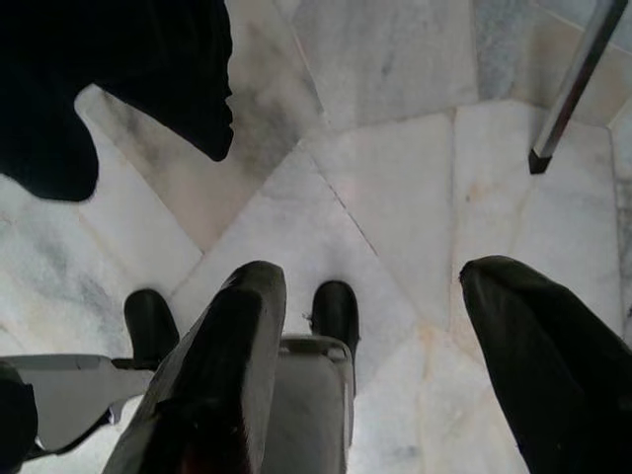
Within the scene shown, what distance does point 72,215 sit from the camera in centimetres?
66.3

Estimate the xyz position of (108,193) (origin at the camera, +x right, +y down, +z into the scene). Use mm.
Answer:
(-345, -57, 658)

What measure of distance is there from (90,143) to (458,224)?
0.566 metres

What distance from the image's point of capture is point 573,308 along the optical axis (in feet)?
0.220

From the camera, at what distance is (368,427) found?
0.628m

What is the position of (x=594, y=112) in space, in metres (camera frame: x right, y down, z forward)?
(0.428, -0.177, 0.610)

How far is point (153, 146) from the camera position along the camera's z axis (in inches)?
25.67

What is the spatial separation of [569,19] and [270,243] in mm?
578

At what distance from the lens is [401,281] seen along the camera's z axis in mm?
623

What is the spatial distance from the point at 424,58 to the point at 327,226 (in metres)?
0.304

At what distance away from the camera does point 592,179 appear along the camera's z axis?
610 mm

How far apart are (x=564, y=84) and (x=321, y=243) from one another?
391 millimetres

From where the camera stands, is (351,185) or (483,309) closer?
(483,309)

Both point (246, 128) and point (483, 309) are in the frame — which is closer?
point (483, 309)

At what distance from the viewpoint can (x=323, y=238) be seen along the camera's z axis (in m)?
0.633

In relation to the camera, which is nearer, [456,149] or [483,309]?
[483,309]

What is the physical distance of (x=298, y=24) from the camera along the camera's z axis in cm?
64.0

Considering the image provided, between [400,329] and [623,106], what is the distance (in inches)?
18.97

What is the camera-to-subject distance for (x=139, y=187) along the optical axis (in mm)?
654

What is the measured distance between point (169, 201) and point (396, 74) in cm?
41.8

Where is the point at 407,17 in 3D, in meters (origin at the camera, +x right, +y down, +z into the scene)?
(0.143, -0.332, 0.628)
